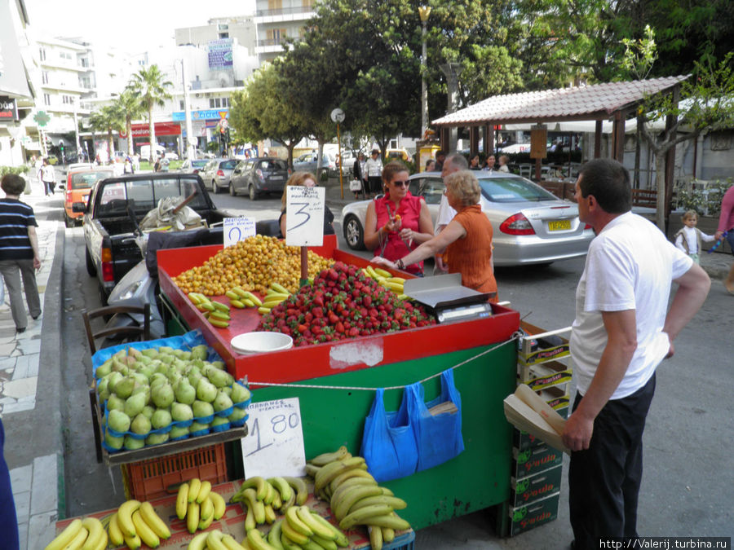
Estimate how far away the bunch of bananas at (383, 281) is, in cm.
433.4
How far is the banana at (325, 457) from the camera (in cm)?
281.5
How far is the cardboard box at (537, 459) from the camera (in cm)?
338.5
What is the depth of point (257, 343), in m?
3.086
